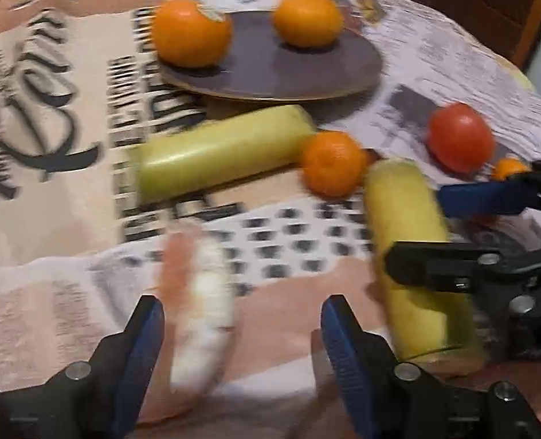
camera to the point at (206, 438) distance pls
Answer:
Somewhere near 119 millimetres.
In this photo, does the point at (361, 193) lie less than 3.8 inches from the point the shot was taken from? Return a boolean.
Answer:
false
